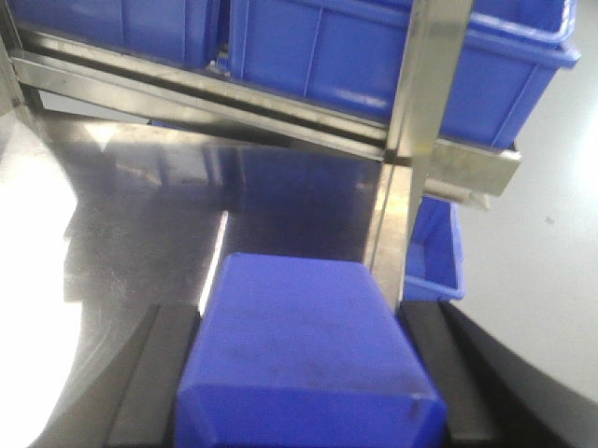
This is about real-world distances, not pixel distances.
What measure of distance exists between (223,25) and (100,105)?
0.727ft

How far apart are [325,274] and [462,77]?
58.2 cm

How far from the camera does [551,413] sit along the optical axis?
69 mm

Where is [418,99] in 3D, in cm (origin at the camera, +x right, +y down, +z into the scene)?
(14.6, -13.6, 58.1)

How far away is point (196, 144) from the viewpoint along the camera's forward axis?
0.655 metres

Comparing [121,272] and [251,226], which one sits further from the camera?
[251,226]

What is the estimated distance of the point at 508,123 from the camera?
0.651 m

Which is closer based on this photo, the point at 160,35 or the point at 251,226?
the point at 251,226

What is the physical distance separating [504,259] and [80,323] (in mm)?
1333

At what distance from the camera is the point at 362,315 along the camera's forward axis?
0.317 ft

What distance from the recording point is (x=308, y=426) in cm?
7.5

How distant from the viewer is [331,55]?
64.6cm

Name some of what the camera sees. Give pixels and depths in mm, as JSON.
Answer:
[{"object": "dark curved casing", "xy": [523, 411], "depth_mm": 72}]

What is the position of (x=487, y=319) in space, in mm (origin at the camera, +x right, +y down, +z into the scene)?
(512, 303, 1287)

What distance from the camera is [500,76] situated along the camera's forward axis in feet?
2.006

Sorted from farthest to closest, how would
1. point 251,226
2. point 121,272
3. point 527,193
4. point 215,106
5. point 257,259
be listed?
point 527,193 → point 215,106 → point 251,226 → point 121,272 → point 257,259

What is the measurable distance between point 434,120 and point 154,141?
0.380 metres

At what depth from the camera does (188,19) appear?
0.680 meters
